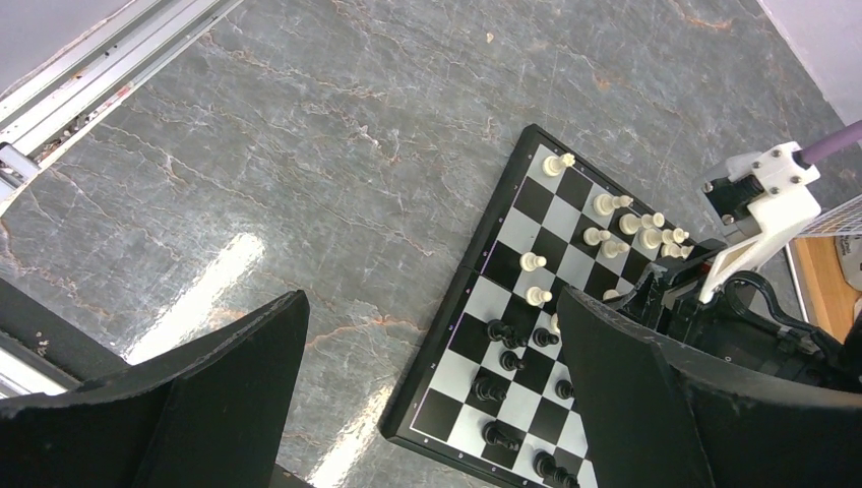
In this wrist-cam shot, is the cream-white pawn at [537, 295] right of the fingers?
Yes.

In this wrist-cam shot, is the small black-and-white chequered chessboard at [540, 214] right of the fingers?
Yes.

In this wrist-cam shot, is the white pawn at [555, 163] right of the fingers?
Yes.

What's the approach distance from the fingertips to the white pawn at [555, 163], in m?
About 0.214 m, forward only.

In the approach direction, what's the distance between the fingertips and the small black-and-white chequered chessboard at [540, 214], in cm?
I'd say 18.0 cm.

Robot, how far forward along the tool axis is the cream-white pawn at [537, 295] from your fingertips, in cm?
Something like 11.8 cm.

